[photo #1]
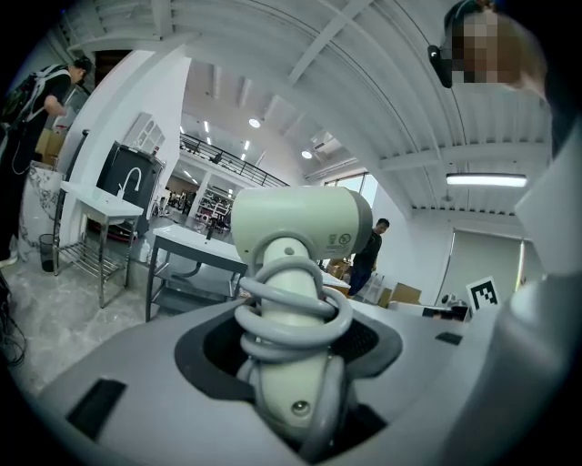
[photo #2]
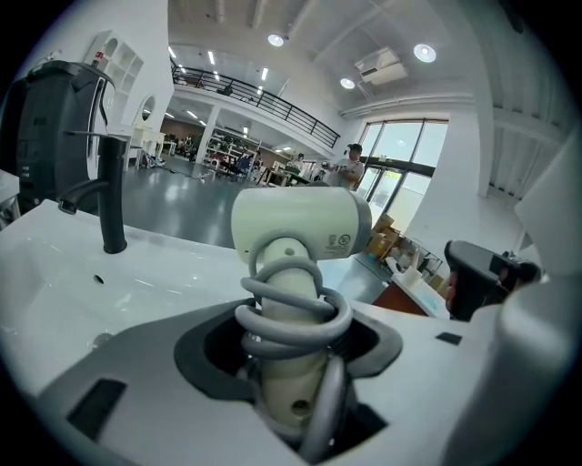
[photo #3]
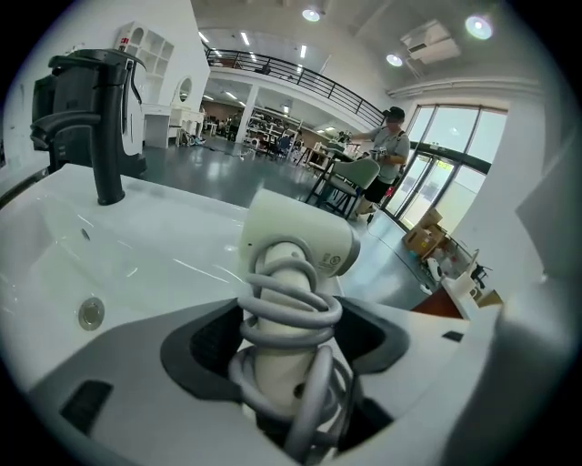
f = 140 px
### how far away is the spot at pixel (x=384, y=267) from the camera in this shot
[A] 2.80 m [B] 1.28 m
[B] 1.28 m

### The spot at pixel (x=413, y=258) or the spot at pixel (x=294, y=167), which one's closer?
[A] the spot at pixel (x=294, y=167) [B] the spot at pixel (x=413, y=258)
[B] the spot at pixel (x=413, y=258)

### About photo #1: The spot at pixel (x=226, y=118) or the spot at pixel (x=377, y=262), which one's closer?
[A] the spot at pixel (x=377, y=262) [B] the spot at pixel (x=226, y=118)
[A] the spot at pixel (x=377, y=262)

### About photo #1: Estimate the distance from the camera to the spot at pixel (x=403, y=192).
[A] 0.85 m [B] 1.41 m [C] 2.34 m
[C] 2.34 m

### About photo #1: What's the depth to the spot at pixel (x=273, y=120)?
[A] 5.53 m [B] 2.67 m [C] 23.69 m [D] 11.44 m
[A] 5.53 m

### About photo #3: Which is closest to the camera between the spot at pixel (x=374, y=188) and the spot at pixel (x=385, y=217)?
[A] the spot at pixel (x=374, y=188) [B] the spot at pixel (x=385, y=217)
[A] the spot at pixel (x=374, y=188)

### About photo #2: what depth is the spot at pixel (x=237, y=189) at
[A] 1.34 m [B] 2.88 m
[B] 2.88 m

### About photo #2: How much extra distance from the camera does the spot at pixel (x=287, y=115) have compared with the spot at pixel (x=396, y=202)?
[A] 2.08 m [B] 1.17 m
[B] 1.17 m

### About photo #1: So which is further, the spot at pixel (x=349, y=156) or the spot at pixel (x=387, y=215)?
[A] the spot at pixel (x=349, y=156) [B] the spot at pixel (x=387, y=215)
[A] the spot at pixel (x=349, y=156)

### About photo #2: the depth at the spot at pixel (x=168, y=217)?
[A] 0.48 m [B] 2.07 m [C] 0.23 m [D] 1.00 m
[D] 1.00 m

